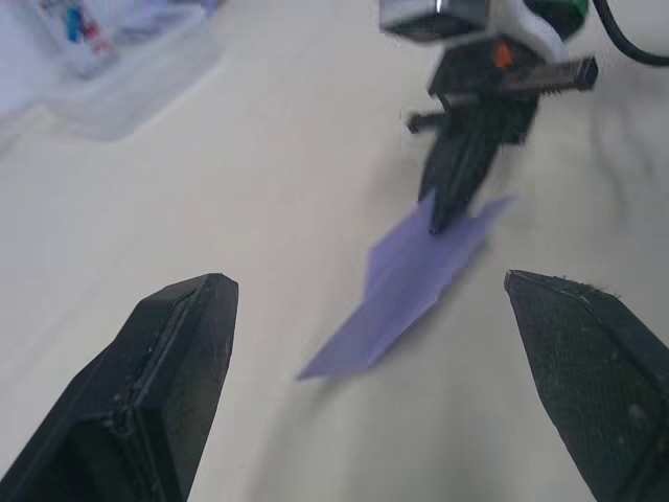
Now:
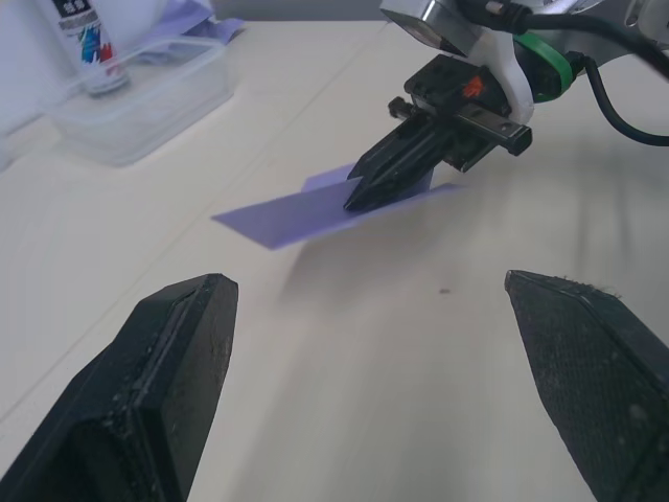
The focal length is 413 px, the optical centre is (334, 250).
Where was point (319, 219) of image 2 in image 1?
moved
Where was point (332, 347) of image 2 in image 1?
[323, 287]
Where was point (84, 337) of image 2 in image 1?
[88, 299]
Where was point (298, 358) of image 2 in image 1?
[290, 299]
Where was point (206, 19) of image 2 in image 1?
out of view
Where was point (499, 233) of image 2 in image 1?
hidden
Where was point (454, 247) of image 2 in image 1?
hidden
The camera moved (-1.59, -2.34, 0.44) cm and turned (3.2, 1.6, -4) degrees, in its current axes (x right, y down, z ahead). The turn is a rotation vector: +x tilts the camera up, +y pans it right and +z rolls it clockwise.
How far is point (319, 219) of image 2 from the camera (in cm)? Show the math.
Match in image 1: it moved, so can't triangulate
Depth ≈ 23.3 cm
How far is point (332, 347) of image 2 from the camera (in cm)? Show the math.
Match in image 1: (323, 287)
Lens distortion: small
With the camera's turn undone = (323, 287) rotated by (-3.2, -1.6, 4) degrees = (308, 309)
Disparity in y = 309 − 347 = -38 px
Pixels from centre = 309 − 250 = 59 px
Depth = (focal length × move down − pixels from centre × move ahead) / disparity = (413 × (-2.34) − 59 × 0.44) / (-38) = (-966.42 − 25.96) / (-38) = -992.38 / (-38) = 26.1 cm
